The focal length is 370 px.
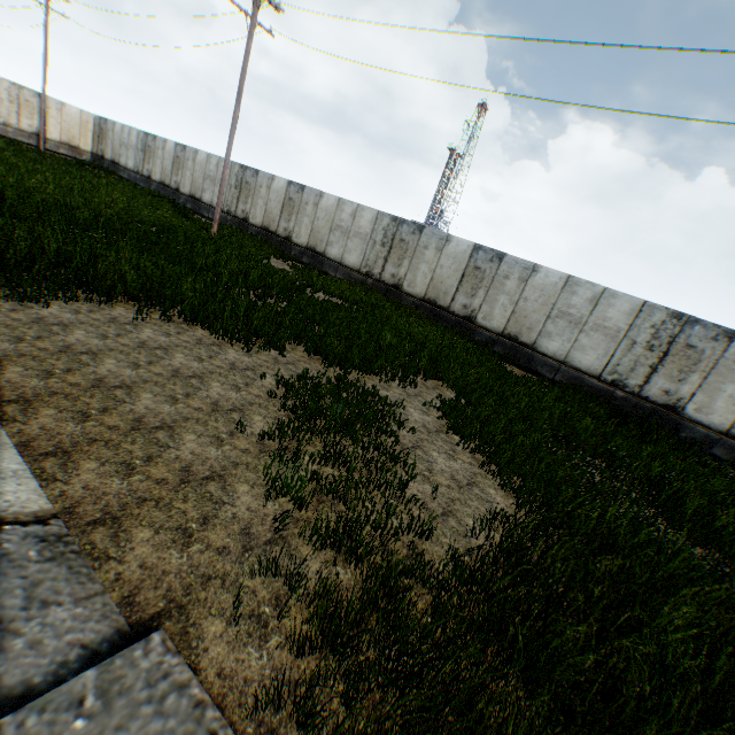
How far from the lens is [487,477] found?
584 cm

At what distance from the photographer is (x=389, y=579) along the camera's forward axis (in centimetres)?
318

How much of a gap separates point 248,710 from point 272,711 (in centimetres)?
17

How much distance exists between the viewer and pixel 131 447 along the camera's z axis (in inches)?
152

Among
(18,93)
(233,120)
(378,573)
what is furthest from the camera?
(18,93)

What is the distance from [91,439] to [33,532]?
124cm

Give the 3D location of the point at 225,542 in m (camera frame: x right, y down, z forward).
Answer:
(-1.25, 1.54, 3.23)

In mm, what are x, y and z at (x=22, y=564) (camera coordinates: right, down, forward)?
(-2307, 1317, 2457)

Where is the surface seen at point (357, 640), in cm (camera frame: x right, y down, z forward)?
(-7, 201, 270)

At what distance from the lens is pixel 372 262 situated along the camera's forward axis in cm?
1730

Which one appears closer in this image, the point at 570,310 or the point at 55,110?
the point at 570,310

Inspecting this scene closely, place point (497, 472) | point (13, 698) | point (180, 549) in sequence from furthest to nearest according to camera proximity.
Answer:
point (497, 472) > point (180, 549) > point (13, 698)

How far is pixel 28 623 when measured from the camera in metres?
2.17

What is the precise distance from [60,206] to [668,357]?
1988 centimetres

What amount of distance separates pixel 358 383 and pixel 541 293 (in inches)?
372

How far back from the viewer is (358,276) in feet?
58.2

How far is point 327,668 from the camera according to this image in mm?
2607

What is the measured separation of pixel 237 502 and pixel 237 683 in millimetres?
1564

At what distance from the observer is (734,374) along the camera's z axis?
11.0 m

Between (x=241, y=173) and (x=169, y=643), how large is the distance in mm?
23876

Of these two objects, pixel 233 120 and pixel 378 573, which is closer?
pixel 378 573

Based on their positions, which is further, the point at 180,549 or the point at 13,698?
the point at 180,549

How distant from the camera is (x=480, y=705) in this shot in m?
2.39
